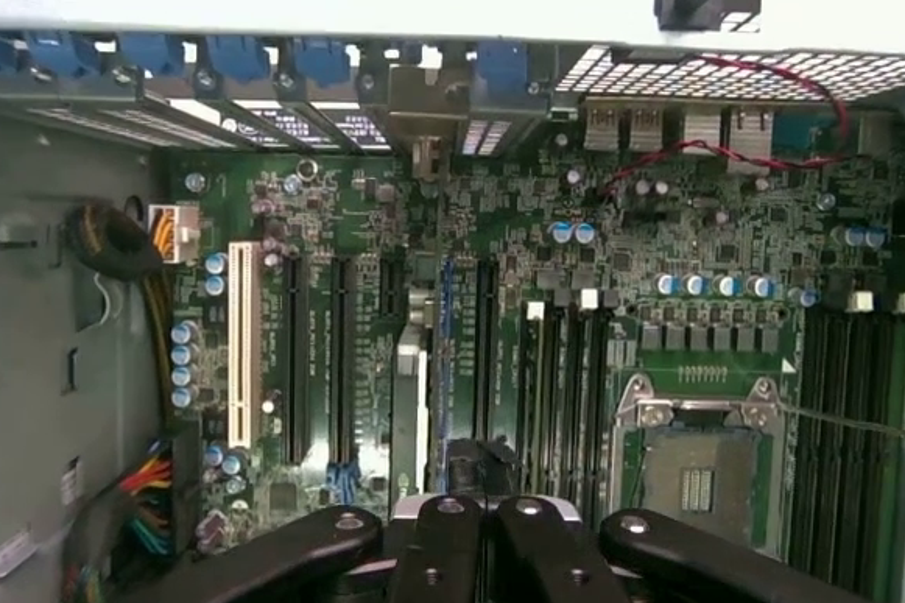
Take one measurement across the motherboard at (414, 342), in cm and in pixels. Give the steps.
Physical span ≈ 27.1 cm
Edge pixels: (173, 341), (803, 346)
Span in the image = √((803 - 173)² + (346 - 341)²) = 630 px
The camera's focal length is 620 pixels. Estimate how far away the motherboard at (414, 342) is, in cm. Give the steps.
Depth = focal length · physical span / span in the image = 620 · 27.1 / 630 = 26.7 cm
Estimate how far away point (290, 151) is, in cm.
25.9
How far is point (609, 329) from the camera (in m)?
0.266
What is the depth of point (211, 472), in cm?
26.0
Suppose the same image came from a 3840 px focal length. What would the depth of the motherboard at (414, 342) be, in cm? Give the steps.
Depth = focal length · physical span / span in the image = 3840 · 27.1 / 630 = 165.2 cm
